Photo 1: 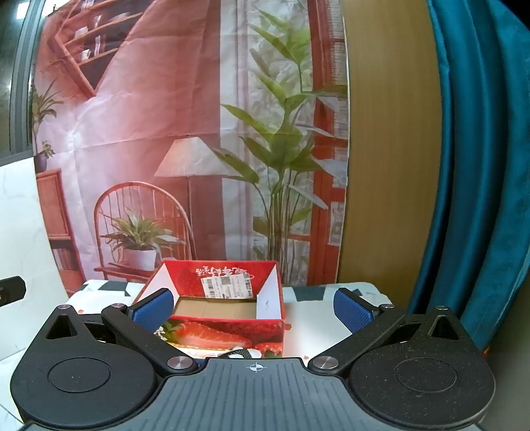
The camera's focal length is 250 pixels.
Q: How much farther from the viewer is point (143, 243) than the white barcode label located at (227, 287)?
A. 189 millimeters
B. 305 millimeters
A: A. 189 millimeters
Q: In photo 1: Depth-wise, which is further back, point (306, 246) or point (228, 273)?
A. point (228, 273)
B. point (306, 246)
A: B. point (306, 246)
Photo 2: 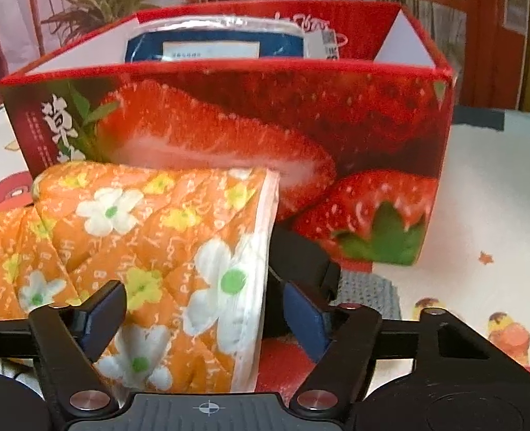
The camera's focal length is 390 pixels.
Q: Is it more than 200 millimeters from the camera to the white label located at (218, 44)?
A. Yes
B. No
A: A. Yes
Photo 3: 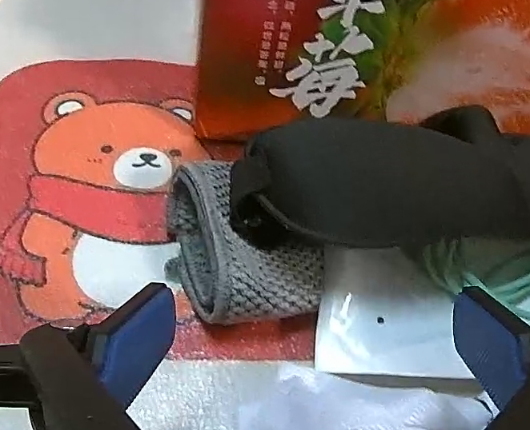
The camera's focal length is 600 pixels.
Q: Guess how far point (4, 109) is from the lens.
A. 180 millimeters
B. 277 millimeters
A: B. 277 millimeters
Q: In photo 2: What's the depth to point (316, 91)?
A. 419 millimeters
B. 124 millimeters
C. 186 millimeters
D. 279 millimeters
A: C. 186 millimeters
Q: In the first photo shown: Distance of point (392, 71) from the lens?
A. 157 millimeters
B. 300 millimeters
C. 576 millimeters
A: C. 576 millimeters
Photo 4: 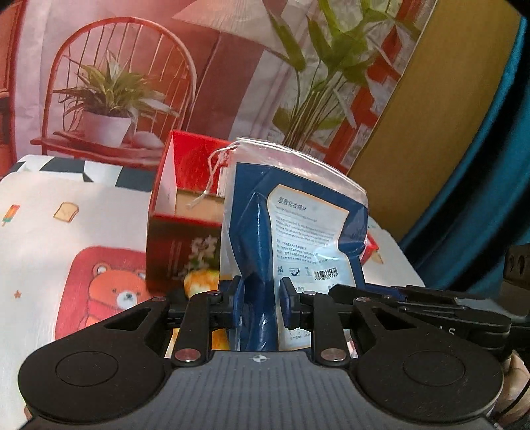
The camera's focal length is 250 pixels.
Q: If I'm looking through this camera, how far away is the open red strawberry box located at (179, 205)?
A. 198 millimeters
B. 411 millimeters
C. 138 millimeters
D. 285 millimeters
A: B. 411 millimeters
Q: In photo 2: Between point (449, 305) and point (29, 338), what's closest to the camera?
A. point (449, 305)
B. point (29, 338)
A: B. point (29, 338)
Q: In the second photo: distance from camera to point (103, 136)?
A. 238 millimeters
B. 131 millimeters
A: A. 238 millimeters
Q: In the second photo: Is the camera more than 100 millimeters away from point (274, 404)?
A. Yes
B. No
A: B. No
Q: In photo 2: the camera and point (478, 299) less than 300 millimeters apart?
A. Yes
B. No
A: A. Yes
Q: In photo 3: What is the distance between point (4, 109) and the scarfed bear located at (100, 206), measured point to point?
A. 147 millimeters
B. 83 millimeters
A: B. 83 millimeters
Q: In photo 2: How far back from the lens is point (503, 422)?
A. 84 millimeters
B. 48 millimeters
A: B. 48 millimeters
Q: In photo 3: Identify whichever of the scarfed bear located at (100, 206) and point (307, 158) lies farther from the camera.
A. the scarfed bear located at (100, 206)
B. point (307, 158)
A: A. the scarfed bear located at (100, 206)
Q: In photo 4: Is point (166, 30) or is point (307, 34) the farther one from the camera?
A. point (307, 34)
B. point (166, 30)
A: A. point (307, 34)
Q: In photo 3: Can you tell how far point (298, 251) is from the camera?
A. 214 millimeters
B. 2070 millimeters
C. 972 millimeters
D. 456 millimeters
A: A. 214 millimeters
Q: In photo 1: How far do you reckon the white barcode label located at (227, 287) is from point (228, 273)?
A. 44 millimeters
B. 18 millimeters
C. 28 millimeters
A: A. 44 millimeters
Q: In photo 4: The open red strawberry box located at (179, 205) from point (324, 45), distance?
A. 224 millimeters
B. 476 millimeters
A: B. 476 millimeters
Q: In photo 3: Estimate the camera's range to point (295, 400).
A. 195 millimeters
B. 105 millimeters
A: A. 195 millimeters
